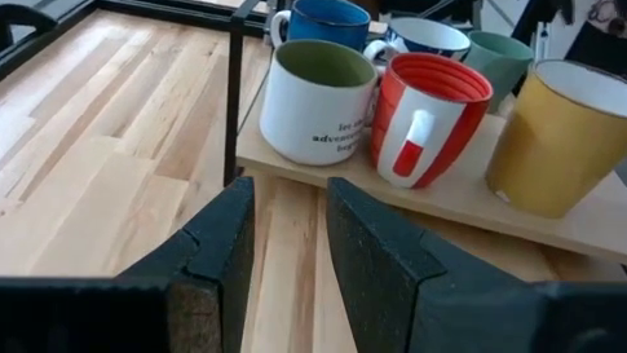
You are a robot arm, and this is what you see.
[request] Determine the length of the yellow mug. (Unit: inches) Return JSON.
[reply] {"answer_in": 5.3}
[request] What's the distance from my viewpoint to the wooden board @ (606, 230) (inches)? Return JSON.
[reply] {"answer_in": 14.9}
[request] Camera distance of the handle @ (419, 132) (inches)? Return JSON.
[reply] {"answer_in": 12.7}
